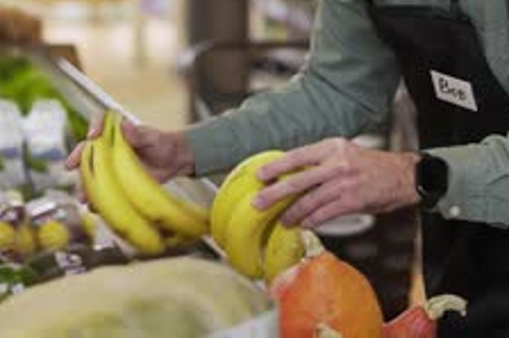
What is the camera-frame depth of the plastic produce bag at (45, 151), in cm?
423.8
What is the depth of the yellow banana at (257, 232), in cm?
251.8
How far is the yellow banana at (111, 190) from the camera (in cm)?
260.9
